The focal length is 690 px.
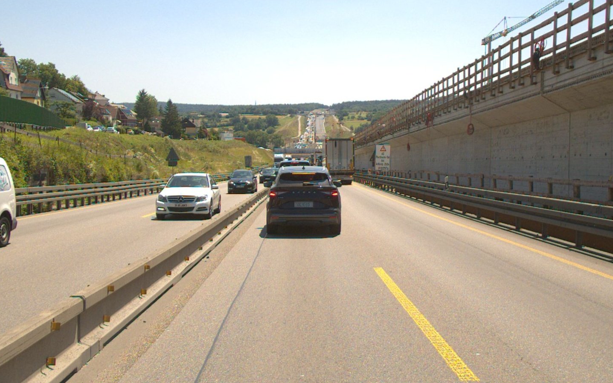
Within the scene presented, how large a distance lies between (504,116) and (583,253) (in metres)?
17.5

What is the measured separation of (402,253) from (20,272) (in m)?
6.44

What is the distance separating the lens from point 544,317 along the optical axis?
7182 millimetres

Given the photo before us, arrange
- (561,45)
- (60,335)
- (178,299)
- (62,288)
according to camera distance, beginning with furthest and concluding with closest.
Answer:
(561,45), (62,288), (178,299), (60,335)

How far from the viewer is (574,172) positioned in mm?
23118

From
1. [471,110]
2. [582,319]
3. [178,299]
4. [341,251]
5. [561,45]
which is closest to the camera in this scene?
[582,319]

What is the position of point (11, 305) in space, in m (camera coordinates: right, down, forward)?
(-3.45, 1.26, 8.11)

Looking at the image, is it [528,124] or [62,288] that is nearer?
[62,288]

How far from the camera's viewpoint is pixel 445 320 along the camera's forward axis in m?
7.13

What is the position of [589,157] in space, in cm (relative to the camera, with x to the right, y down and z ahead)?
(906, -105, 2196)

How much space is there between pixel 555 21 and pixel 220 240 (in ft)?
44.3

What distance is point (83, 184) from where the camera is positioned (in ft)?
101

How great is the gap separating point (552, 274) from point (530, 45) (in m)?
15.4

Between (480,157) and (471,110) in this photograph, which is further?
(480,157)

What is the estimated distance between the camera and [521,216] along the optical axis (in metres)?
18.5

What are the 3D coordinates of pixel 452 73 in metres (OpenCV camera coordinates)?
(7.75, -5.94, 36.26)

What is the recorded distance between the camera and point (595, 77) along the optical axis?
19.1m

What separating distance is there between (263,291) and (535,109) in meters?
19.8

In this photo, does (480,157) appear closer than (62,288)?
No

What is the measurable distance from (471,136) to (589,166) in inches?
617

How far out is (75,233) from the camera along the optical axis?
664 inches

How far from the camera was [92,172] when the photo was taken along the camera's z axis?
119 ft

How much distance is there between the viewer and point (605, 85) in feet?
63.1
